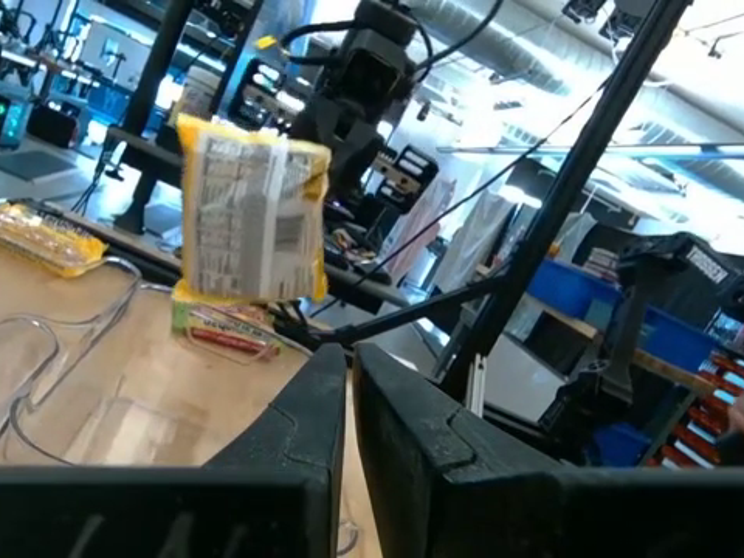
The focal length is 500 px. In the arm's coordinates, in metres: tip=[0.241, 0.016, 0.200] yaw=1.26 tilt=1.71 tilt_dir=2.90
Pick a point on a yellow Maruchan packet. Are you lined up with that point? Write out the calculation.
Yellow Maruchan packet: pixel (256, 185)
Where the gripper would land, going straight down: below the image
Offset right in the image ≈ -0.056 m
Offset up in the image ≈ 0.239 m
Image right, in the arm's axes = (cos(yaw), sin(yaw)) = (cos(1.26), sin(1.26)) = (0.306, 0.952)
Image up, in the arm's axes = (-sin(yaw), cos(yaw)) = (-0.952, 0.306)
Move = offset right * image right + offset up * image up = -0.056 * (0.306, 0.952) + 0.239 * (-0.952, 0.306) = (-0.245, 0.020) m
New position = tip + move = (0.241, 0.016) + (-0.245, 0.020) = (-0.004, 0.036) m
Length of the move = sqrt((-0.245)^2 + 0.020^2) = 0.246 m
Lined up (within 0.02 m)? 0.246 >= 0.02, so no
